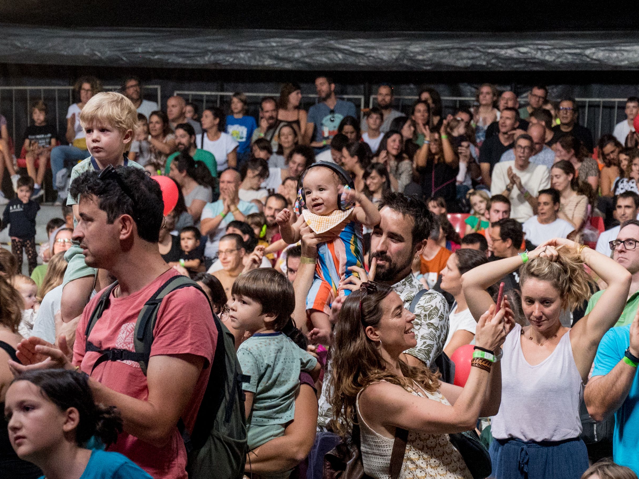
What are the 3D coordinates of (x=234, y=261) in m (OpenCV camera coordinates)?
(-0.74, 0.19, 6.90)

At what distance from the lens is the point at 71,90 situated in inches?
478

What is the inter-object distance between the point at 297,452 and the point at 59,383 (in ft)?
4.95

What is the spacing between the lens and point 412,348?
3.10 metres

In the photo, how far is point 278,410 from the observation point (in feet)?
11.3

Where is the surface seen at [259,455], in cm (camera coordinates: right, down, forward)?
(-25, 92, 337)

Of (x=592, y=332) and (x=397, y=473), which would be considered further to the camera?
(x=592, y=332)

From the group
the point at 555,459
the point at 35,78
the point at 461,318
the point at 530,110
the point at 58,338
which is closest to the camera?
the point at 58,338

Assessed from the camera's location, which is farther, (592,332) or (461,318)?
(461,318)

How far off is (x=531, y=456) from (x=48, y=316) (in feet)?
8.72

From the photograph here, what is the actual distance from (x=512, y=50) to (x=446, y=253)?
4166 millimetres

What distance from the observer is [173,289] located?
7.47 feet

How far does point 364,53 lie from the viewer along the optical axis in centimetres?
1051

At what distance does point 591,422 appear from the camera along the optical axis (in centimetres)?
452

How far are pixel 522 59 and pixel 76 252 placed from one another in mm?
8114

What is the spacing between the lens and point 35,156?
11.0 m

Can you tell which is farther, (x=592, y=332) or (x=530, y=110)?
(x=530, y=110)

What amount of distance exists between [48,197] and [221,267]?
5060 mm

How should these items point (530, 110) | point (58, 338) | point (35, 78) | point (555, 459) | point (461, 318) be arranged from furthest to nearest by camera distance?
point (35, 78) > point (530, 110) > point (461, 318) > point (555, 459) > point (58, 338)

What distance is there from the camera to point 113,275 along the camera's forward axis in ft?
7.85

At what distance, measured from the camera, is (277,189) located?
9607mm

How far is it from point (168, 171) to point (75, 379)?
773cm

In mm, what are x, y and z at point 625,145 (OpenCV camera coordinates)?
(3692, -1133, 9619)
